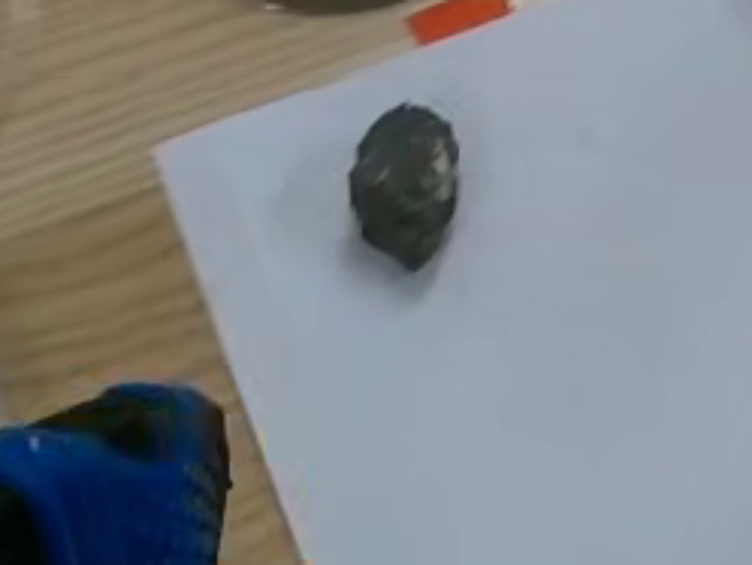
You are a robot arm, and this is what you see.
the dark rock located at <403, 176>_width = 1.9 cm
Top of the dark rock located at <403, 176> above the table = 1.8 cm
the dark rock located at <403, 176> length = 2.9 cm
